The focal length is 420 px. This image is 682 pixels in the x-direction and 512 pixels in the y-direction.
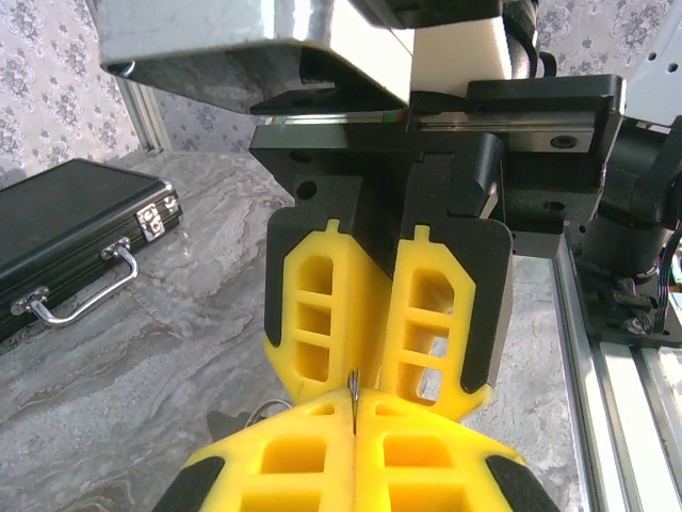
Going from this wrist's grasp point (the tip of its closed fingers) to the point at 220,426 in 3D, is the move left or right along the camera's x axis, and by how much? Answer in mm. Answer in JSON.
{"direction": "left", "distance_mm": 94}

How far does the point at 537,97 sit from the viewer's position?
9.8 centimetres

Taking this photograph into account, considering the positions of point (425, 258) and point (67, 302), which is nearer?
point (425, 258)

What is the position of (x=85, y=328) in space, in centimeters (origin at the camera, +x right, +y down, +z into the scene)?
(-25.2, 6.9, 40.1)

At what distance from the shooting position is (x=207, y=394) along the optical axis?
0.329m

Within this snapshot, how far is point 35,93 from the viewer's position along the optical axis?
2.066ft

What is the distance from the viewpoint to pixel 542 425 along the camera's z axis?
28.6 centimetres

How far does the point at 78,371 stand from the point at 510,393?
1.172 feet

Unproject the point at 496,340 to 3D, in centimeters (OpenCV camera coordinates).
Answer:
(3.4, 1.9, 9.4)

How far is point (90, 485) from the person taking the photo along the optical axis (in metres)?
0.277

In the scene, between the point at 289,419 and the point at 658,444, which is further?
the point at 658,444

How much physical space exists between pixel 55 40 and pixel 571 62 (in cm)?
77.8

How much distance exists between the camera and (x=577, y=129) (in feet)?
0.319

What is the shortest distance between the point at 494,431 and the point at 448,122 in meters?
0.246

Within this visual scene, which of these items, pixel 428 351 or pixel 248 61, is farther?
pixel 428 351

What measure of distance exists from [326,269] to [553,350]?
28.8cm

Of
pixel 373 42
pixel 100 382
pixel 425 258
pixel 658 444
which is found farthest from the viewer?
pixel 100 382

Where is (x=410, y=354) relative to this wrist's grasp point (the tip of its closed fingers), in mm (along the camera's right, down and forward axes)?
(14, -11, 8)

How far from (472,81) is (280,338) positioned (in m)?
0.085

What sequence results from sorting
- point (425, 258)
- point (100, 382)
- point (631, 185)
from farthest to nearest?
point (100, 382) → point (631, 185) → point (425, 258)

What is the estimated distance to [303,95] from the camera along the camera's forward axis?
0.115 m

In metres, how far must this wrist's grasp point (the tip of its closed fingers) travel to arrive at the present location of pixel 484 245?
0.048

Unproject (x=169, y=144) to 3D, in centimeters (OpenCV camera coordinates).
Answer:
(-36.4, -23.2, 86.0)

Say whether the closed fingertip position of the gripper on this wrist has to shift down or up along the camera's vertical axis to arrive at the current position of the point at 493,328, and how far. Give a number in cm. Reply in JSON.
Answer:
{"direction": "up", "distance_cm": 1.9}

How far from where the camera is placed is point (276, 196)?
0.583 m

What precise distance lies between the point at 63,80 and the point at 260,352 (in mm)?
618

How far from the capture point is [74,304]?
430mm
